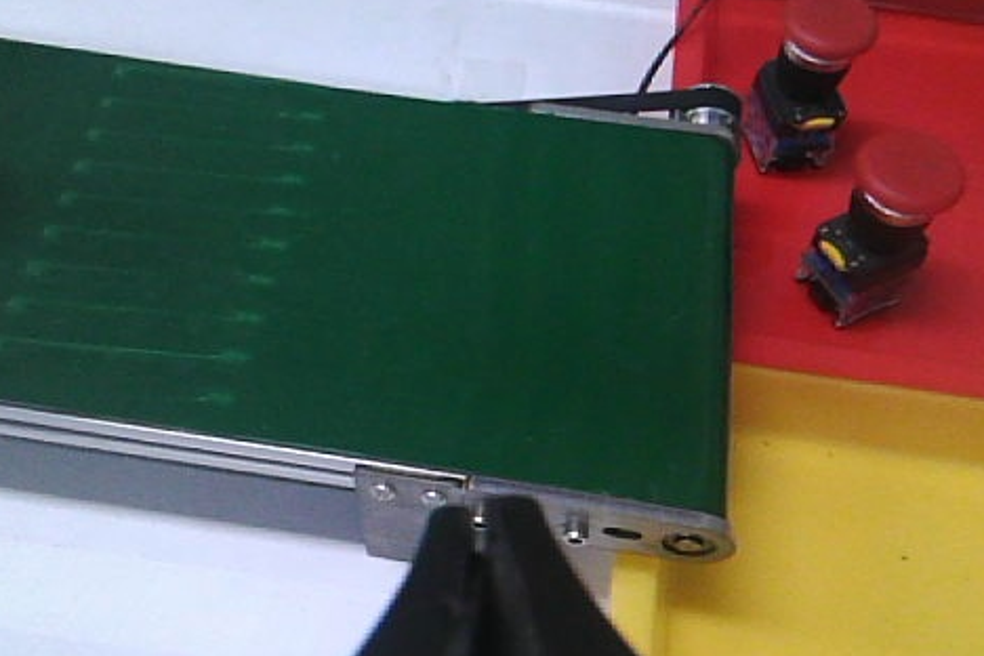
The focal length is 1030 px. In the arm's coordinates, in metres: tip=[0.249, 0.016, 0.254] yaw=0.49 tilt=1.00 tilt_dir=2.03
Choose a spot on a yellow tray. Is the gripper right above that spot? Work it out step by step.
Yellow tray: at (924, 640)
Spot straight below the gripper: below the picture
Offset right in the picture ≈ 0.152 m
Offset up in the picture ≈ 0.072 m
Picture right, in the arm's axes = (cos(yaw), sin(yaw)) = (cos(0.49), sin(0.49)) = (0.882, 0.471)
Picture up, in the arm's axes = (-sin(yaw), cos(yaw)) = (-0.471, 0.882)
Move = offset right × picture right + offset up × picture up = 0.152 × (0.882, 0.471) + 0.072 × (-0.471, 0.882) = (0.100, 0.135) m
New position = tip + move = (0.249, 0.016) + (0.100, 0.135) = (0.349, 0.151) m
Length of the move = √(0.100² + 0.135²) = 0.168 m
Lined up (within 0.02 m)? 0.168 ≥ 0.02, so no
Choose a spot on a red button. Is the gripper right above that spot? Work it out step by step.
Red button: at (829, 22)
Spot straight below the gripper: below the picture
Offset right in the picture ≈ 0.142 m
Offset up in the picture ≈ 0.287 m
Picture right, in the arm's axes = (cos(yaw), sin(yaw)) = (cos(0.49), sin(0.49)) = (0.882, 0.471)
Picture up, in the arm's axes = (-sin(yaw), cos(yaw)) = (-0.471, 0.882)
Move = offset right × picture right + offset up × picture up = 0.142 × (0.882, 0.471) + 0.287 × (-0.471, 0.882) = (-0.010, 0.320) m
New position = tip + move = (0.249, 0.016) + (-0.010, 0.320) = (0.239, 0.336) m
Length of the move = √((-0.010)² + 0.320²) = 0.320 m
Lined up (within 0.02 m)? 0.320 ≥ 0.02, so no
